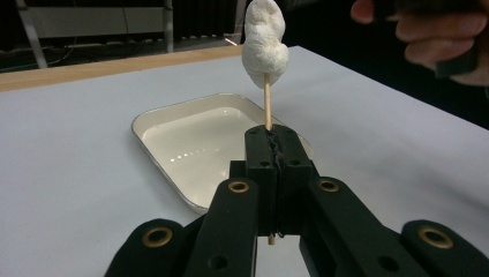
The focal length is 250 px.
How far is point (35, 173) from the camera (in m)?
0.207
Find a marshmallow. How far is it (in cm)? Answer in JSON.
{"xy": [265, 53], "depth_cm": 13.7}
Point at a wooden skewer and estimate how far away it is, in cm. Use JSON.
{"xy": [266, 74], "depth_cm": 14.9}
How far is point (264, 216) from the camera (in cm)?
8.2
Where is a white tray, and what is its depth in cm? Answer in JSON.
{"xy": [189, 133], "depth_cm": 28.0}
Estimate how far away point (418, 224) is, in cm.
6.0
